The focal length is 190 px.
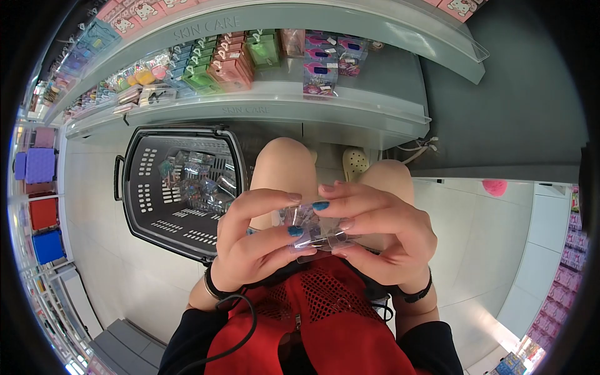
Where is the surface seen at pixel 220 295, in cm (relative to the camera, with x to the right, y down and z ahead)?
(-11.6, 14.9, 23.0)

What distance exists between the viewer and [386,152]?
32.10 inches

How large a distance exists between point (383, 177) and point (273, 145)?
21.0cm

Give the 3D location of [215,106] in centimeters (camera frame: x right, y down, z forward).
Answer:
(-23.2, -22.9, 44.2)

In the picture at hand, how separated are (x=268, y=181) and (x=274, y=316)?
22.2cm

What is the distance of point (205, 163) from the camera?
80.5 centimetres

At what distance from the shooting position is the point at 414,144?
22.54 inches

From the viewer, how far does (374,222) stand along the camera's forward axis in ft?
0.391

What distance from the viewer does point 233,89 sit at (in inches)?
16.53

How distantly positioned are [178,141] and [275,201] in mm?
735

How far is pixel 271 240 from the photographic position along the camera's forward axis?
0.127m

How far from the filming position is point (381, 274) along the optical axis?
14.8 cm

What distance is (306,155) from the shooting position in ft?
1.183

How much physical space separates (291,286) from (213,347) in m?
0.164

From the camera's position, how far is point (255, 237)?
125 millimetres

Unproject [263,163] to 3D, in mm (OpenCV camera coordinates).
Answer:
(-68, -53, 344)
